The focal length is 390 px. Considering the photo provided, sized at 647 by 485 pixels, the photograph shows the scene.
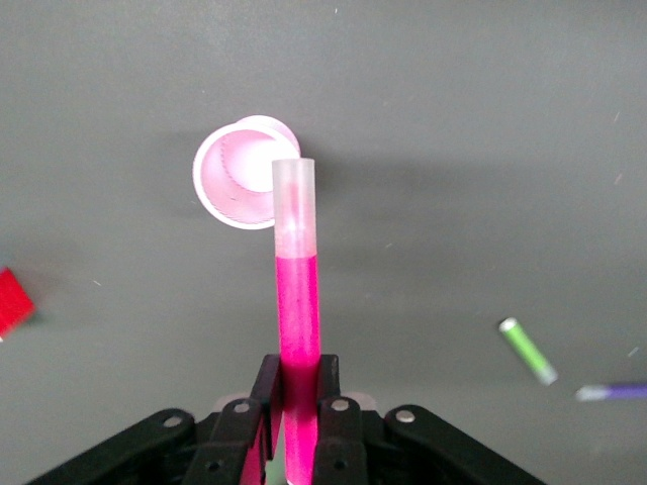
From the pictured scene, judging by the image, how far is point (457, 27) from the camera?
14.67 inches

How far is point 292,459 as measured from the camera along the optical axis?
0.153 m

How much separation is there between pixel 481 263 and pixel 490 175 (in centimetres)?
11.0

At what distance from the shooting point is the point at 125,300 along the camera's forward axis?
18.60 inches

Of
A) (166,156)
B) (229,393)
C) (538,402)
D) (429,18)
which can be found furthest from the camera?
(538,402)

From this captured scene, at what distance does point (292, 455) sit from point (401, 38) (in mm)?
368

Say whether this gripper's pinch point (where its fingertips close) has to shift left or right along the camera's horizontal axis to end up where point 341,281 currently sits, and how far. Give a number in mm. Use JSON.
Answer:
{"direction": "right", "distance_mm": 28}

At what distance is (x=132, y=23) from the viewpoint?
0.356 meters

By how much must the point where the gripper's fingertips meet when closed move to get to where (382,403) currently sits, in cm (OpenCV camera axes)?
(9.1, 16.4, 39.9)

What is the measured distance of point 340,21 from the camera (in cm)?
36.5

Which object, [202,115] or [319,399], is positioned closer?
[319,399]

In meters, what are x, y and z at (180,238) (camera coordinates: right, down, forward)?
(-0.166, -0.009, 0.445)

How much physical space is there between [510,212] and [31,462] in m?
0.746

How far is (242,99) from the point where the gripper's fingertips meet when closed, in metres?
0.315

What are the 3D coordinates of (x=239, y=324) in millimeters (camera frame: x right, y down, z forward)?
(-111, 99, 496)

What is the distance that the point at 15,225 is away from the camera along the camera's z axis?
42.6 centimetres

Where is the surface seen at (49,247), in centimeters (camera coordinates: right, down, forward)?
(-31.4, 0.0, 43.9)

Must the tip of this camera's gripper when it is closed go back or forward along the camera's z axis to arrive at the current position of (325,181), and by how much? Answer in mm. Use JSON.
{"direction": "forward", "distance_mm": 263}

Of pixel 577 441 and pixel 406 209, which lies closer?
pixel 406 209

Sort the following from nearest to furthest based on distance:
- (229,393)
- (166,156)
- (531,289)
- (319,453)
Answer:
(319,453), (166,156), (531,289), (229,393)

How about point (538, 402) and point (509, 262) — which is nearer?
point (509, 262)

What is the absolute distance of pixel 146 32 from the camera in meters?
0.360

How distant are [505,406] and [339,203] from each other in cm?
41.0

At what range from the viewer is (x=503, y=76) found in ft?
1.289

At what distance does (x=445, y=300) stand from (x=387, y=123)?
9.21 inches

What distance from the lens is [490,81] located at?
15.51 inches

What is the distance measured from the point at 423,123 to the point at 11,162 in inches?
16.78
